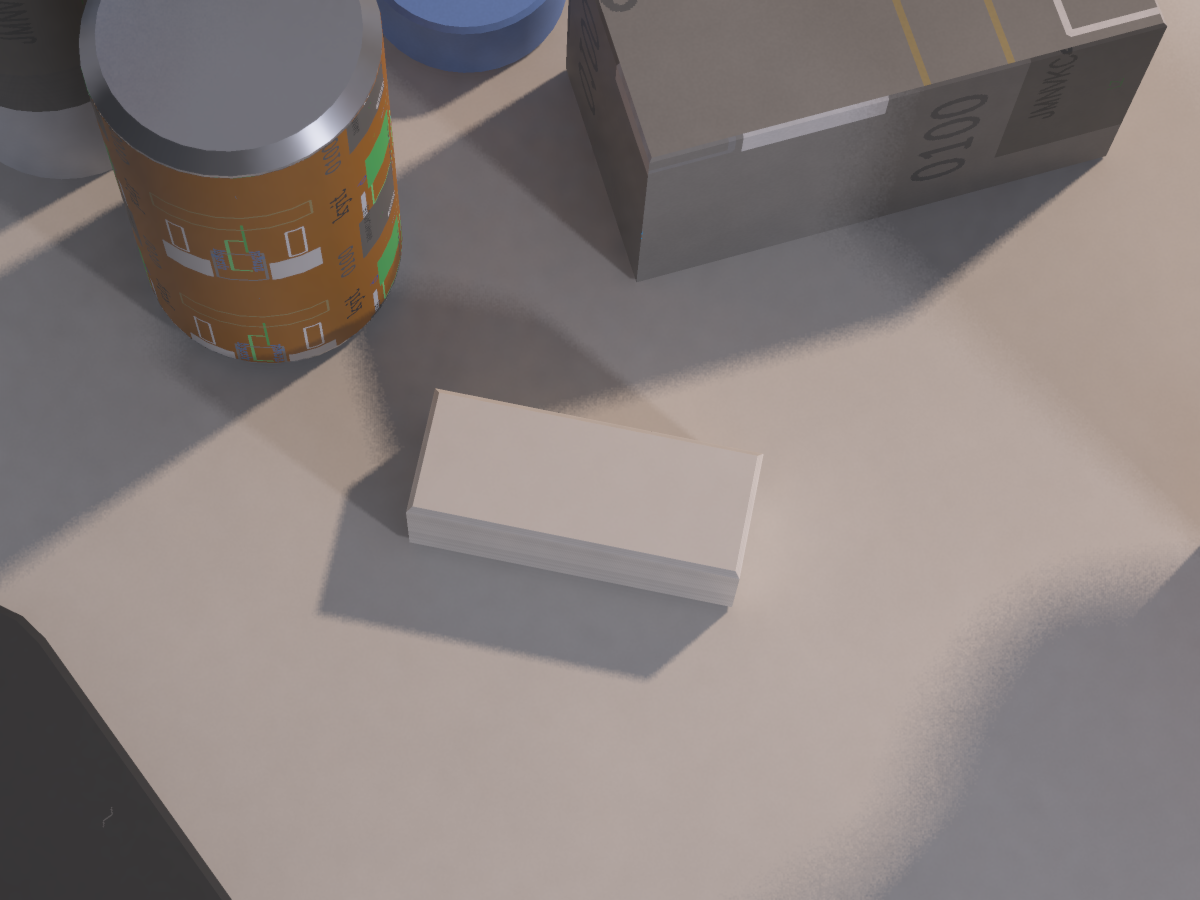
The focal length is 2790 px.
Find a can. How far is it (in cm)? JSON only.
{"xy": [252, 164], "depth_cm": 59.8}
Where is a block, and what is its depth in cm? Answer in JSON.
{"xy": [583, 497], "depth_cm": 67.2}
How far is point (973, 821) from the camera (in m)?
0.677
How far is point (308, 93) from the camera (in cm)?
60.1
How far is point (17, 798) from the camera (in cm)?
66.2
